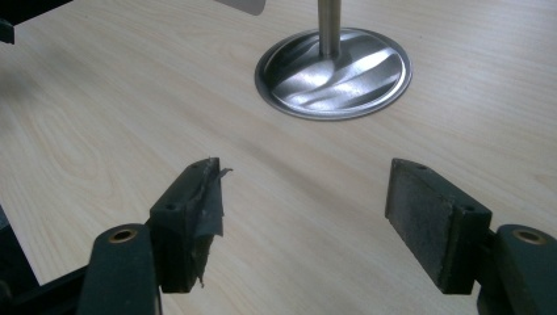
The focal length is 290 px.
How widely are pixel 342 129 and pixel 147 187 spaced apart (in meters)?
0.160

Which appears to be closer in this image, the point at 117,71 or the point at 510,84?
the point at 510,84

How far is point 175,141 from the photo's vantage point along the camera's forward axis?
0.246 metres

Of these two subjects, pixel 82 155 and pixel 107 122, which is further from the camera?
pixel 107 122

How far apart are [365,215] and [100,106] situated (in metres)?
0.274

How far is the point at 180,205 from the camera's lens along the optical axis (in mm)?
69

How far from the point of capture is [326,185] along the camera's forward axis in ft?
0.659

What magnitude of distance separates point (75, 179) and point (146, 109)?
87mm

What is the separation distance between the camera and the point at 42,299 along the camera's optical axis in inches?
2.30

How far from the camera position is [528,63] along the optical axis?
0.822ft

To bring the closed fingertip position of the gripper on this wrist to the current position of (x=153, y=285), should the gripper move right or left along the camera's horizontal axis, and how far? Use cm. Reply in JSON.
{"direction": "left", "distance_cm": 3.2}

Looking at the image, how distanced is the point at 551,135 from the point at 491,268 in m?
0.207

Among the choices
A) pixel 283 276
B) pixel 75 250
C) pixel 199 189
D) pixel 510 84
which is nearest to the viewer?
pixel 199 189

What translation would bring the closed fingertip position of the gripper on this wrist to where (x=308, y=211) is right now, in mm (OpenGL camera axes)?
(11, -28, -78)

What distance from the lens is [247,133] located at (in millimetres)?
242

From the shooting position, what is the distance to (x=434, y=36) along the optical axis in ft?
0.960

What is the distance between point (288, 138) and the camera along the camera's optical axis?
0.233 m

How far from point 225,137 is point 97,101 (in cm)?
15.6

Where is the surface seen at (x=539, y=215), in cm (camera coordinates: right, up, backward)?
(15.8, -3.5, -17.0)

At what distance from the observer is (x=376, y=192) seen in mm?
193

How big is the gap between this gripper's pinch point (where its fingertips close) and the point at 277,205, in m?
0.088

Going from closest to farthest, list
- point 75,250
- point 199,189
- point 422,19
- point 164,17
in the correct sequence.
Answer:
point 199,189, point 75,250, point 422,19, point 164,17

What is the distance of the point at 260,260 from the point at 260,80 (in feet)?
0.565

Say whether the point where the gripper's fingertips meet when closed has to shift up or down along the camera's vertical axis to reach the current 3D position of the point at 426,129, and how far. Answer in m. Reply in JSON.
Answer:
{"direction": "up", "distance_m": 0.031}

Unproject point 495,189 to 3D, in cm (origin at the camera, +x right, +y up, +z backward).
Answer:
(14.2, -2.0, -18.4)

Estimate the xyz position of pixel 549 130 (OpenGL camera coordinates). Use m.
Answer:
(0.198, 0.020, -0.206)

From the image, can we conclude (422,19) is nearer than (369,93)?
No
